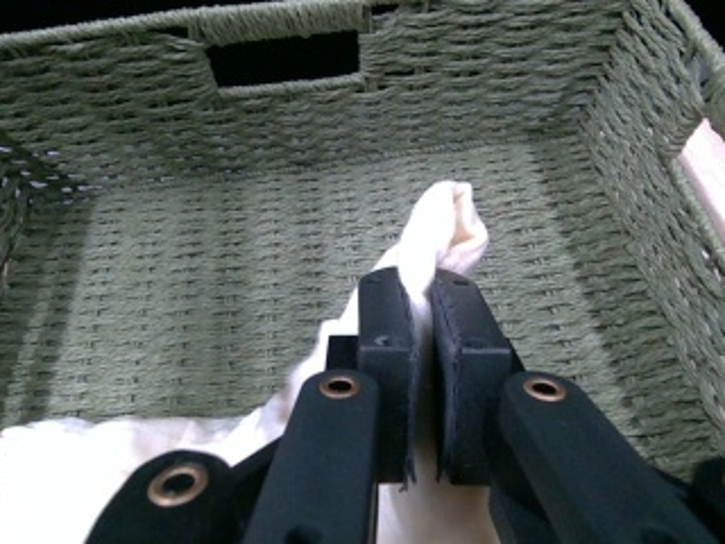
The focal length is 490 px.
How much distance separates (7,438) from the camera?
0.754 feet

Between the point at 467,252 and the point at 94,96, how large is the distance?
0.783ft

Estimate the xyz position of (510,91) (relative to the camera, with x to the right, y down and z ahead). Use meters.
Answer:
(0.092, -0.111, 0.303)

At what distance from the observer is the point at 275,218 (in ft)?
1.039

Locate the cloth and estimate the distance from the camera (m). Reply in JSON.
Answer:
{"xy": [451, 221], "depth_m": 0.124}

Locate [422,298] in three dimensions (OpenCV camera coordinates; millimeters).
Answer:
(12, 5, 97)

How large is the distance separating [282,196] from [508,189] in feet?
0.487

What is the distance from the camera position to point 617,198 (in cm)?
29.9

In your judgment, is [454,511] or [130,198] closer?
[454,511]

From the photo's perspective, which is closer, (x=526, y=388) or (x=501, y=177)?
(x=526, y=388)

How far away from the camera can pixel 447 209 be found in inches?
4.92

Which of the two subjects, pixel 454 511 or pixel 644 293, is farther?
pixel 644 293

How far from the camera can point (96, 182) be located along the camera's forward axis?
0.326 m

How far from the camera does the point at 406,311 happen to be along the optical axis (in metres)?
0.088

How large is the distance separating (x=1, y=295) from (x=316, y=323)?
0.627ft

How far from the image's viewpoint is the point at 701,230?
0.225 m

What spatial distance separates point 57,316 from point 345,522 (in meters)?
0.299

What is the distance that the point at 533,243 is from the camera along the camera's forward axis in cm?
29.8
